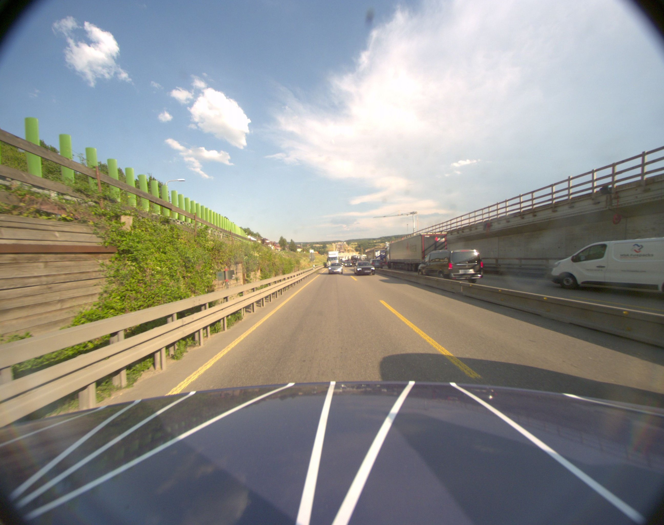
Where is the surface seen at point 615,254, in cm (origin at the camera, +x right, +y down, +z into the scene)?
(971, -35, 802)

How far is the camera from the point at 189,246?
22.4 ft

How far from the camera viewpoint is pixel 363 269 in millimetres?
24787

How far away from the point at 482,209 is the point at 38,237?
2867 centimetres

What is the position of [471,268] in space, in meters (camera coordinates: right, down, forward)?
(6.94, 0.17, 11.66)

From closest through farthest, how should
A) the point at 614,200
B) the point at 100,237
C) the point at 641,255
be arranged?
the point at 100,237
the point at 641,255
the point at 614,200

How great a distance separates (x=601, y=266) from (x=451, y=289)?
16.3ft

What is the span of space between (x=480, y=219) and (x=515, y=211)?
4.35 m

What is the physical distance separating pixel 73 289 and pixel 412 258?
26.3m

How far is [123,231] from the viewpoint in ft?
14.0

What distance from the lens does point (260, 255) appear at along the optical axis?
12.5m

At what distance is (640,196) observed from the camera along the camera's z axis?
1156 centimetres

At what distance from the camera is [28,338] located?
115 inches

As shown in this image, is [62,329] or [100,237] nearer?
[62,329]

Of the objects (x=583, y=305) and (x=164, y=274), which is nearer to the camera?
(x=583, y=305)

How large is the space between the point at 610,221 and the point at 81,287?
21025 millimetres

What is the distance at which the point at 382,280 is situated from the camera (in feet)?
58.2

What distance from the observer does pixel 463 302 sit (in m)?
8.56

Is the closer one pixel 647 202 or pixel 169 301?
pixel 169 301

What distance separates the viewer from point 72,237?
347cm

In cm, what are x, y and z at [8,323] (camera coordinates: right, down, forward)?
(-383, 68, 275)

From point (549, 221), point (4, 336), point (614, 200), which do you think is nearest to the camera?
point (4, 336)

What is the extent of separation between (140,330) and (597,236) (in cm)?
2218
